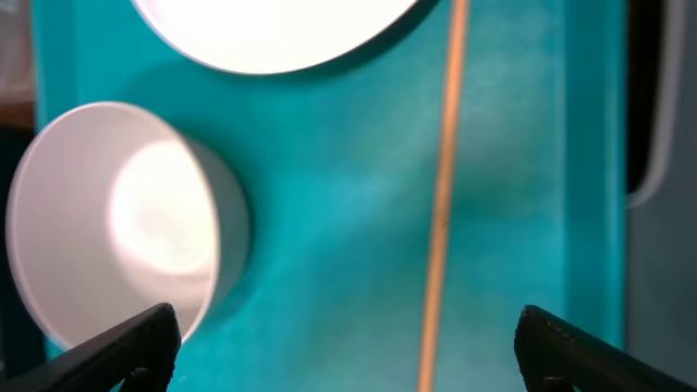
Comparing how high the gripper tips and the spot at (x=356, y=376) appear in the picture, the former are higher.
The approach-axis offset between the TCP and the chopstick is 7 centimetres.
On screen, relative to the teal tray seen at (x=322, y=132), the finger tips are lower.
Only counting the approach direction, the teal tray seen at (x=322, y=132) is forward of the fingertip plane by 10 centimetres.
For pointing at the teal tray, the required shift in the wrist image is up.
